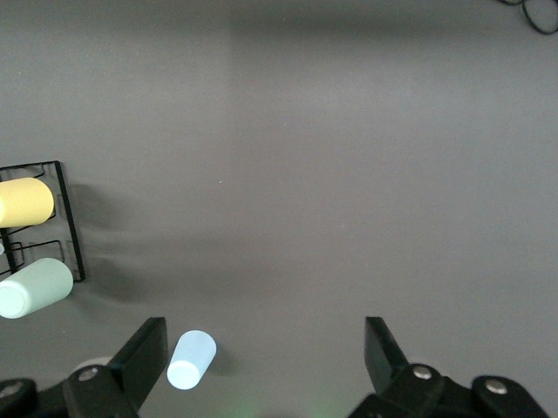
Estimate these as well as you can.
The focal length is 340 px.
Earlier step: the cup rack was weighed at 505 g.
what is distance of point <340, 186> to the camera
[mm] 585mm.
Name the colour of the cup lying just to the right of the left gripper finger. Light blue
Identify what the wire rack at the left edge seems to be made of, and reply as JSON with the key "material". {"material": "metal"}
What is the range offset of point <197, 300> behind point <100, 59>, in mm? 86mm.
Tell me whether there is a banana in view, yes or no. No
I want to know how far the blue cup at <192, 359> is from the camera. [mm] 579mm.
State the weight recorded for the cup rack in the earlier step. 505 g
